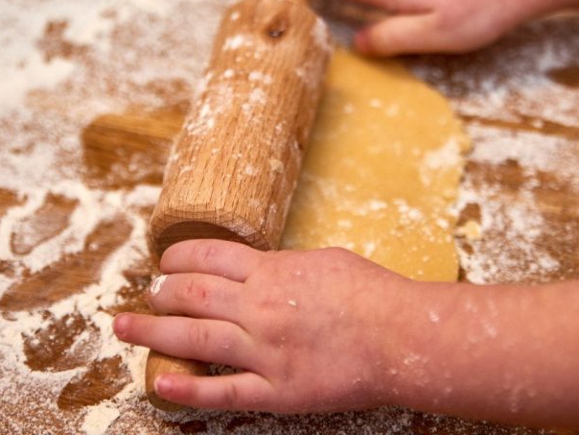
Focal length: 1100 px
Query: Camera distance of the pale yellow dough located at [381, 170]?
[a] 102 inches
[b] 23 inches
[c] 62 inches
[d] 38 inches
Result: b
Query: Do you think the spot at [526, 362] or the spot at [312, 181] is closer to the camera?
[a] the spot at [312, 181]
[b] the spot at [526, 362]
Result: b
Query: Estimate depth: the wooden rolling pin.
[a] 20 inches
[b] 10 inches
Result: a
